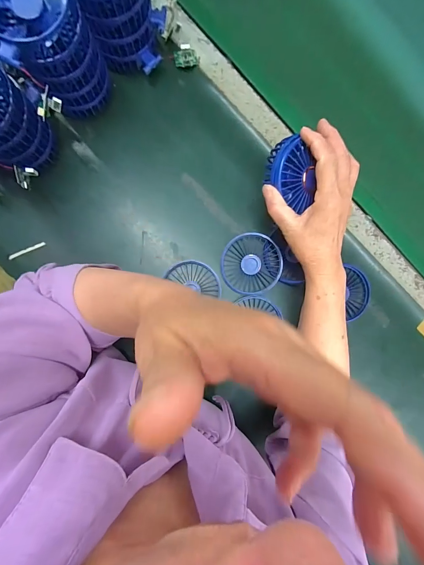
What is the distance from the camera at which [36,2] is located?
306mm

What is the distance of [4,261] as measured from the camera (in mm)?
402

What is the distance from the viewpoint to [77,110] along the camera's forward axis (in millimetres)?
387

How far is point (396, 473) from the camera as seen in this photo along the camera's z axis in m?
0.067

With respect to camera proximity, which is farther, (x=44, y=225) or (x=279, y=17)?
(x=279, y=17)

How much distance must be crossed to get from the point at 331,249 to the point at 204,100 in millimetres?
286

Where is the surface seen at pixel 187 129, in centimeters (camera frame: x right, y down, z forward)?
(-3.4, -21.9, 42.6)

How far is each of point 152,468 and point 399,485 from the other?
0.150 m

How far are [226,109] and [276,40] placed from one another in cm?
17.3

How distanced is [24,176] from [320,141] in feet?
1.119

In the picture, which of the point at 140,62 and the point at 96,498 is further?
the point at 140,62

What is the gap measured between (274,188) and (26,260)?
0.357 m

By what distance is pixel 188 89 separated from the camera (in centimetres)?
42.4

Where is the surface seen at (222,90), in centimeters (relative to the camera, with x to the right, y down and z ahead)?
(1.6, -27.1, 42.2)

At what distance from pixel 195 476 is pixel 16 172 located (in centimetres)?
37.6

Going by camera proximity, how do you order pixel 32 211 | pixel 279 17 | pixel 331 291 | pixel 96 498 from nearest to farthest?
pixel 96 498
pixel 331 291
pixel 32 211
pixel 279 17

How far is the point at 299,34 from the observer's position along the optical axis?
47.6 cm

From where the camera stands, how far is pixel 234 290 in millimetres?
414

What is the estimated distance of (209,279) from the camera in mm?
410

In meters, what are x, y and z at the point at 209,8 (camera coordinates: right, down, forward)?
(-0.002, -0.407, 0.457)

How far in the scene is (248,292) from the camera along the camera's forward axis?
0.416m

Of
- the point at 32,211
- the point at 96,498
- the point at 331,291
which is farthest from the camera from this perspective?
the point at 32,211

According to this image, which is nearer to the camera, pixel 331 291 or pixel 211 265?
pixel 331 291
